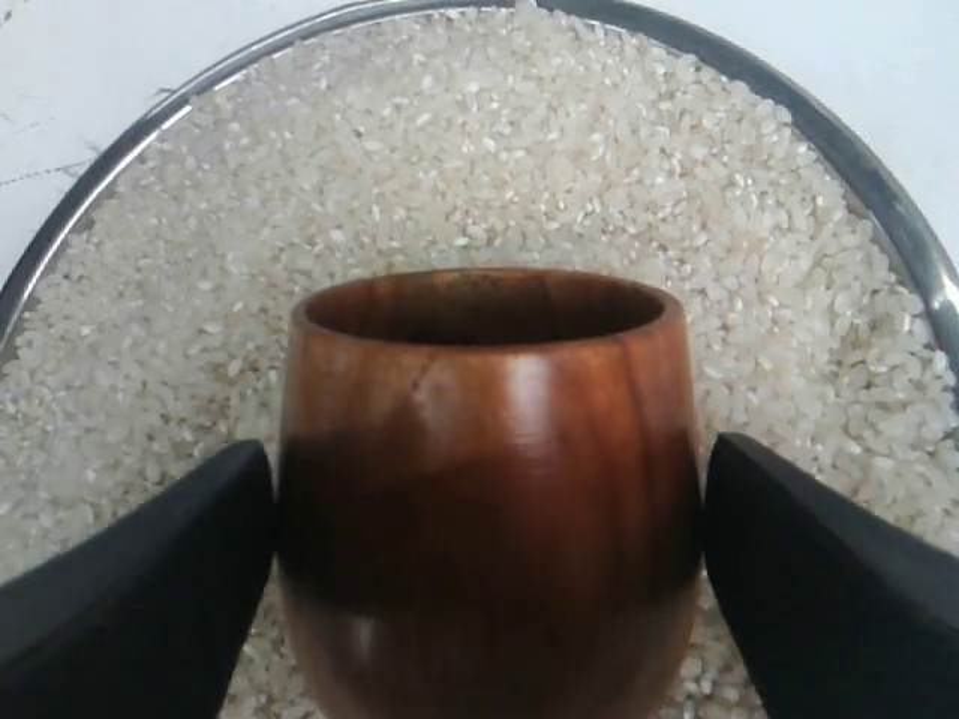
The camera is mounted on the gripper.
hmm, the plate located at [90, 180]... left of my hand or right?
left

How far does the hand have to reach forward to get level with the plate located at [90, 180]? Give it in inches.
about 4.1 in

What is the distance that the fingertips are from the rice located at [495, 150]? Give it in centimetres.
about 9.2 cm

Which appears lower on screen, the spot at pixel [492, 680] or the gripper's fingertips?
the spot at pixel [492, 680]

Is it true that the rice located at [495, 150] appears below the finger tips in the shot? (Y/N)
N

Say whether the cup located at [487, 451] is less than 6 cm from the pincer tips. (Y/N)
Y

